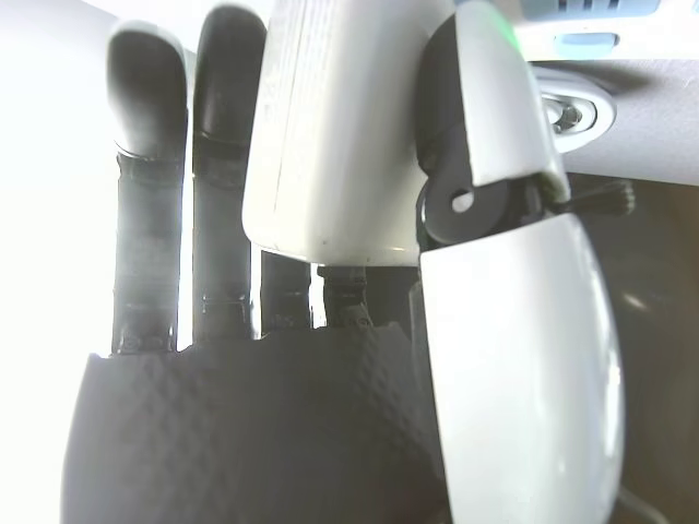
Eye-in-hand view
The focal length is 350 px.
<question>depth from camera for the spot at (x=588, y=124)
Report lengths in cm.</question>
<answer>21.6 centimeters</answer>
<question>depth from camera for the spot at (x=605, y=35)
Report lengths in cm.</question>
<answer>10.3 centimeters</answer>
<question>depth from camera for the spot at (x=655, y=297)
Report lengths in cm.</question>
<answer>56.5 centimeters</answer>
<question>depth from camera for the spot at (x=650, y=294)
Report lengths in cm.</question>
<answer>56.6 centimeters</answer>
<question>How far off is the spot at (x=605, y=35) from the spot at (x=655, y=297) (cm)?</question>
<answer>64.4 centimeters</answer>
